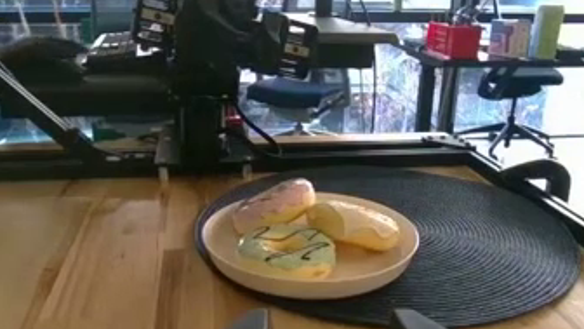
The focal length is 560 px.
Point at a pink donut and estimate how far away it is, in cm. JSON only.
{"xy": [277, 206], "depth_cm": 50.4}
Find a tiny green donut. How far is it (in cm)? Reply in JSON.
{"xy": [284, 249], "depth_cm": 46.6}
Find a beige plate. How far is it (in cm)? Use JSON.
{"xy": [369, 268], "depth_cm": 47.2}
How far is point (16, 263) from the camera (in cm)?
50.5
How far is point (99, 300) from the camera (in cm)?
44.9
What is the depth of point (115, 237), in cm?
55.9
